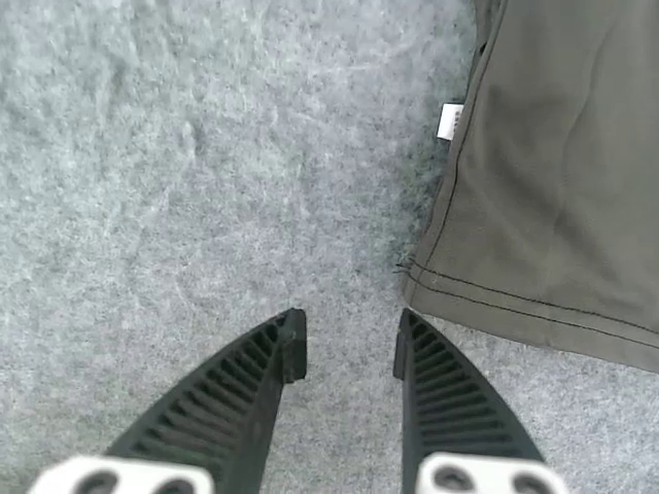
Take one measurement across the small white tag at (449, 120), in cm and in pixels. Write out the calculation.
Physical size ≈ 1.4 cm
Opposite edges: (446, 139), (453, 104)
Size in pixels = √((453 - 446)² + (139 - 104)²) = 36 px
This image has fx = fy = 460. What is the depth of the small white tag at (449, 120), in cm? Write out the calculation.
Depth = focal length × physical size / size in pixels = 460 × 1.4 / 36 = 17.9 cm
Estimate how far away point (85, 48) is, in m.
0.184
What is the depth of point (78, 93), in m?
0.187
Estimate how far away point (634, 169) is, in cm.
19.8
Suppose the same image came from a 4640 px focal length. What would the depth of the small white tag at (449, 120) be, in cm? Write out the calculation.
Depth = focal length × physical size / size in pixels = 4640 × 1.4 / 36 = 180.4 cm
